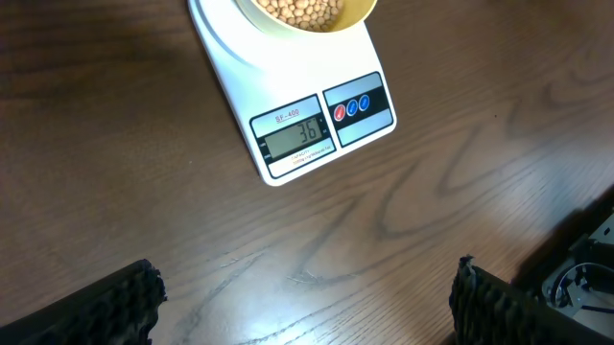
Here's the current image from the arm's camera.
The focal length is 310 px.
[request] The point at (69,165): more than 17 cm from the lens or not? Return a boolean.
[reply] True
